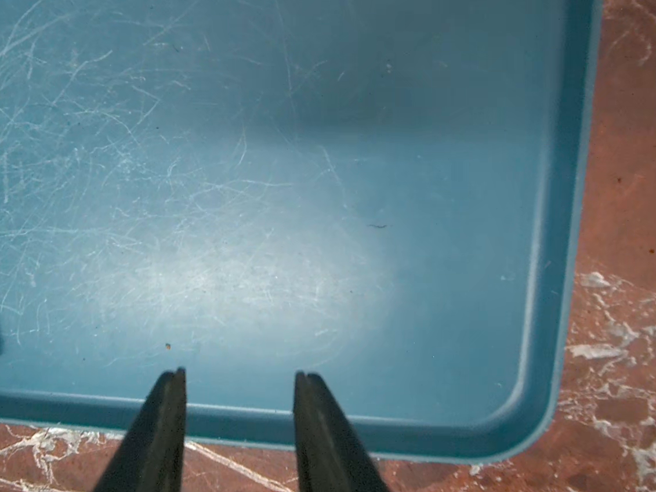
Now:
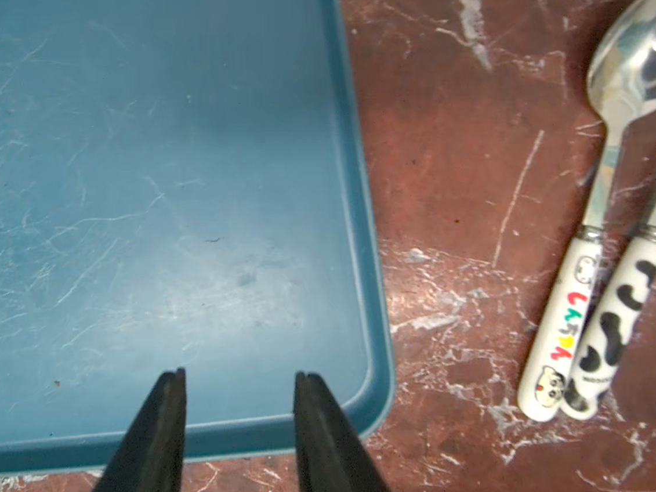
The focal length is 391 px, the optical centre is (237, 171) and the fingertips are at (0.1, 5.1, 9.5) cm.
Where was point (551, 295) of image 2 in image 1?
out of view
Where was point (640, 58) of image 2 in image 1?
out of view
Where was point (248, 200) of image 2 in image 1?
[426, 191]
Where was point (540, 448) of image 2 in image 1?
out of view
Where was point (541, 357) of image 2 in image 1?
out of view
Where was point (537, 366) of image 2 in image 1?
out of view
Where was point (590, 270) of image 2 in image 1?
out of view
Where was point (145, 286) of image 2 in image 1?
[291, 262]
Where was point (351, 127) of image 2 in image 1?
[576, 132]
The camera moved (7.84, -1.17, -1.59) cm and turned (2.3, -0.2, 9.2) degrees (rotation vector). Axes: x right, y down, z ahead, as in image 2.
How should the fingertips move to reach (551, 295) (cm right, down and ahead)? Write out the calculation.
Match in image 1: out of view, so can't triangulate
Depth by eye ≈ 17.6 cm
Right of the camera ≈ 14.2 cm
Down from the camera ≈ 5.2 cm
From the fingertips = (right, down, depth) − fingertips = (14.2, 5.2, 17.6) − (0.1, 5.1, 9.5) = (14.1, 0.1, 8.1) cm
If I closed now, would that point be between the fingertips? no
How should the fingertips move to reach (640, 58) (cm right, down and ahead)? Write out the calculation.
Match in image 1: out of view, so can't triangulate
Depth by eye ≈ 14.8 cm
Right of the camera ≈ 15.3 cm
Down from the camera ≈ -4.0 cm
From the fingertips = (right, down, depth) − fingertips = (15.3, -4.0, 14.8) − (0.1, 5.1, 9.5) = (15.2, -9.1, 5.3) cm
If I closed now, would that point be between the fingertips? no
